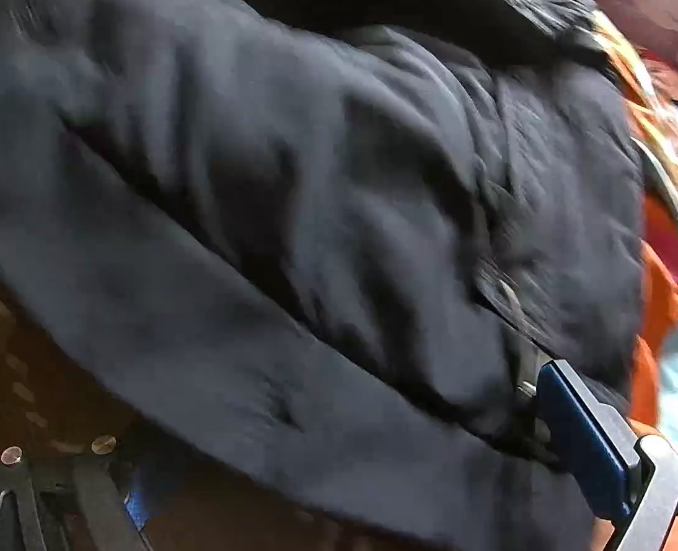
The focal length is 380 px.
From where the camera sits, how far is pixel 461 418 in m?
0.10

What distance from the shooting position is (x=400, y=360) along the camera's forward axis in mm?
102

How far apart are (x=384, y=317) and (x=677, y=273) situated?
243 millimetres

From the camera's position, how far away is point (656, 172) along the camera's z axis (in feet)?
0.67

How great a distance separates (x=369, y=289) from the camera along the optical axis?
10.7 cm

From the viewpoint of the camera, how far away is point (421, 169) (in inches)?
4.86

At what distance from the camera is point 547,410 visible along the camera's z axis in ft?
0.30

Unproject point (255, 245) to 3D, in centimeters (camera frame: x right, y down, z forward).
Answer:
(-2.3, -0.8, 10.1)

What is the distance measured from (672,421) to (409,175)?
235 mm

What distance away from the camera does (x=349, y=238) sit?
0.11 meters

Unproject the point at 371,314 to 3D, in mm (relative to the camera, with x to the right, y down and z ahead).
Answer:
(9, 11, 105)

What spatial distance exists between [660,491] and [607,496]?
1.7 cm

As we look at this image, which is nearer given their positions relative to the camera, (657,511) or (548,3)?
(657,511)

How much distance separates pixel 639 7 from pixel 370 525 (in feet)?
4.92

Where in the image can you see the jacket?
[262, 158]

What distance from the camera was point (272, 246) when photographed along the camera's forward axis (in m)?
0.10
